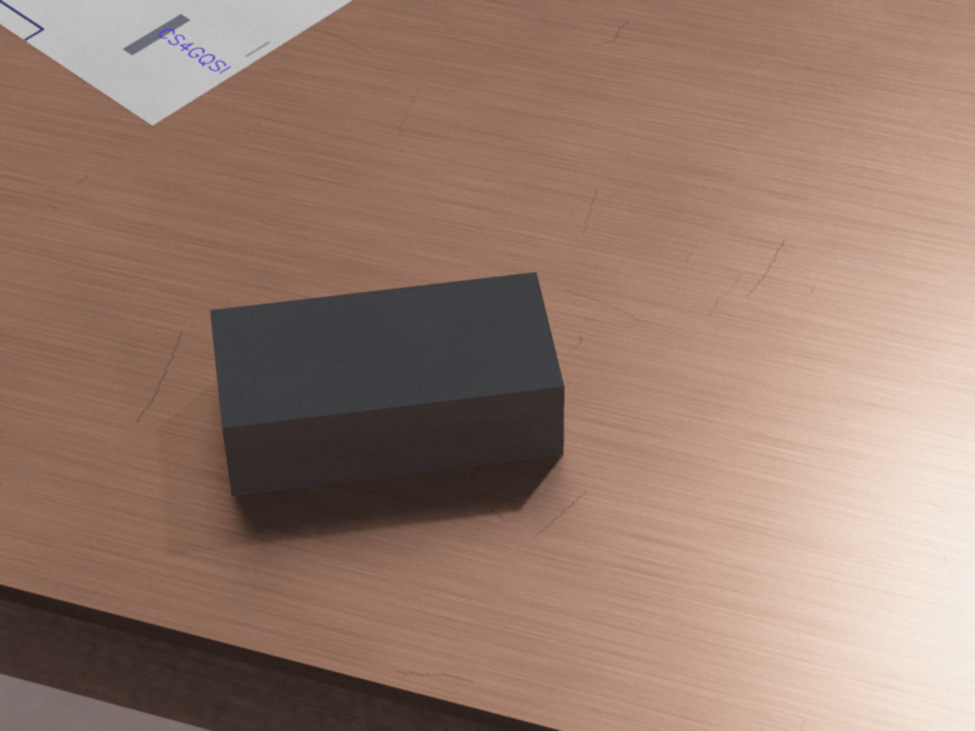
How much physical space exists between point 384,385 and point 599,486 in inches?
1.90

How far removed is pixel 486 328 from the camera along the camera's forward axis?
485 mm

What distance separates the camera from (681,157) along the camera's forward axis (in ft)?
1.810

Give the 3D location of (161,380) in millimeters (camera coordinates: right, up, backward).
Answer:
(-69, -3, -504)

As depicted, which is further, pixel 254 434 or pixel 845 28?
pixel 845 28

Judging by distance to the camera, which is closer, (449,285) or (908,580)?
(908,580)

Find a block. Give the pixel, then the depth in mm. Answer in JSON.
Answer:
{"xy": [387, 383], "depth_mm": 475}

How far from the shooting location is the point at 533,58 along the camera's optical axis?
57.8 cm

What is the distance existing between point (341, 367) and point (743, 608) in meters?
0.093

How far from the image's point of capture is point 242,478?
0.478 metres

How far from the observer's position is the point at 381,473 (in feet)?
1.586

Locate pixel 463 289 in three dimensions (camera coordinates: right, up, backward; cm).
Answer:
(-0.5, 1.6, -49.3)

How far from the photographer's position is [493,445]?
1.583ft

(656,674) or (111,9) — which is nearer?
(656,674)

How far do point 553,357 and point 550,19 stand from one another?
138 mm

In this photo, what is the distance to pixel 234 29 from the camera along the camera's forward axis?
1.926 ft

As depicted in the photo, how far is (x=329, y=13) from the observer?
0.591 meters
